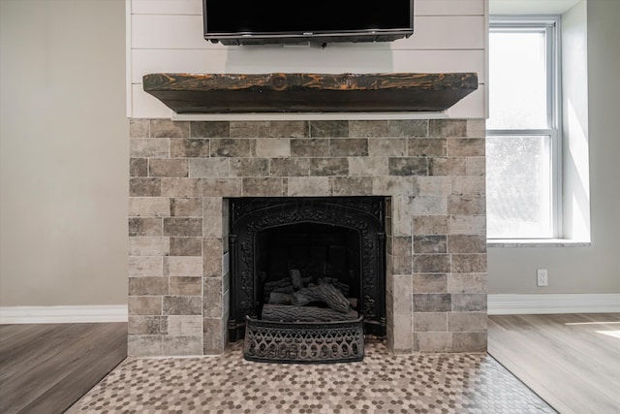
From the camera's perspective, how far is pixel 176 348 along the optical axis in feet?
6.27

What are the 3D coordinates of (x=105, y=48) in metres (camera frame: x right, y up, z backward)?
(-1.51, 1.16, -2.47)

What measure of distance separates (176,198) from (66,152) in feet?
4.04

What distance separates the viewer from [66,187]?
2.48 m

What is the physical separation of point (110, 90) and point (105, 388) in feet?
6.54

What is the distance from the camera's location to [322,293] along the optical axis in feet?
6.77

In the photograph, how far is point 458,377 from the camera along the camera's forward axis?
5.48 feet

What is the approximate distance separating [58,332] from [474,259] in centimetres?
276

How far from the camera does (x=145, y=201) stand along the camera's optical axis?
1913 millimetres

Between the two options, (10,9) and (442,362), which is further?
(10,9)

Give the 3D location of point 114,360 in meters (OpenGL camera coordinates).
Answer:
(-1.10, -0.86, -1.89)

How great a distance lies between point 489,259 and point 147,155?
2.55m

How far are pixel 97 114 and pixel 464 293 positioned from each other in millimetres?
2780

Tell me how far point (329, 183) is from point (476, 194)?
85cm

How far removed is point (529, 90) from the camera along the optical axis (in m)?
2.81

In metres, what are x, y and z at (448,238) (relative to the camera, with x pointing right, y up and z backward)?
(0.80, -0.18, -1.94)

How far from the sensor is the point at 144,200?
6.27 ft

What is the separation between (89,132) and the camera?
97.6 inches

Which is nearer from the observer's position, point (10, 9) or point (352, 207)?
point (352, 207)

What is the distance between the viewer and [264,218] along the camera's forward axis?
6.71 feet
